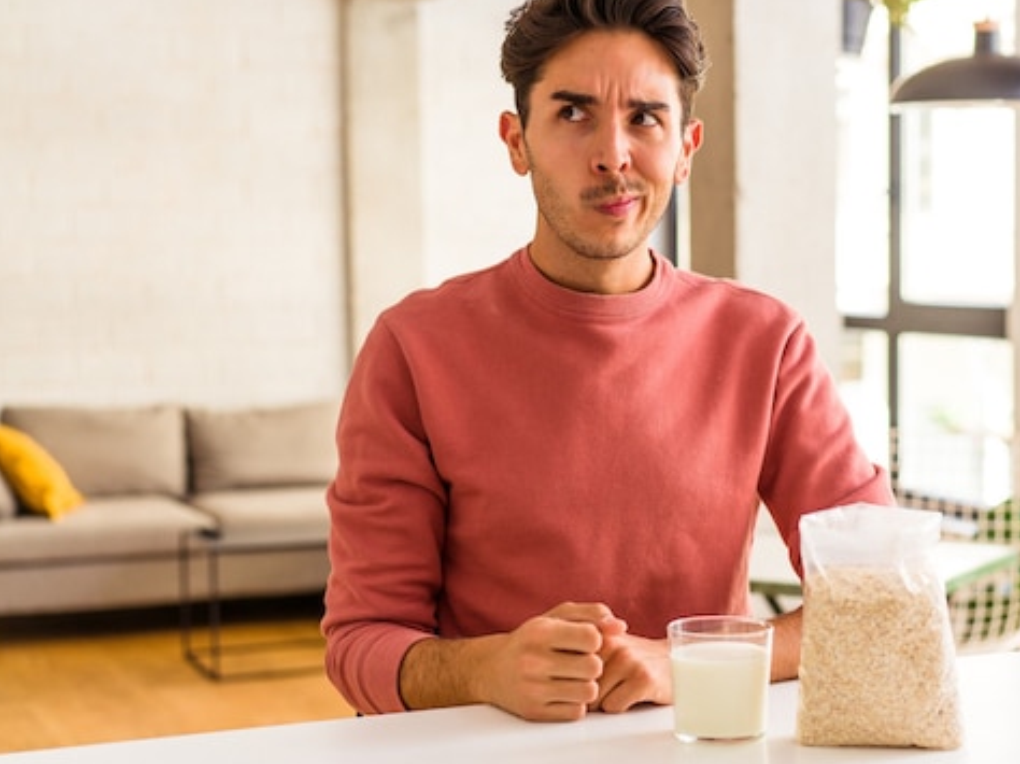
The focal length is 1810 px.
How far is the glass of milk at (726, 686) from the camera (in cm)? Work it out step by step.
Opposite edges: (720, 616), (720, 740)
Physical size ≈ 9.7 cm
Size in the image = 740 - 616 = 124 px
Depth = focal length × physical size / size in the image = 1810 × 9.7 / 124 = 141.6 cm
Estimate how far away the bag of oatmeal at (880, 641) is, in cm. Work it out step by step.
Opposite edges: (880, 506), (880, 746)
Physical size ≈ 18.4 cm
Size in the image = 746 - 506 = 240 px
Depth = focal length × physical size / size in the image = 1810 × 18.4 / 240 = 138.8 cm
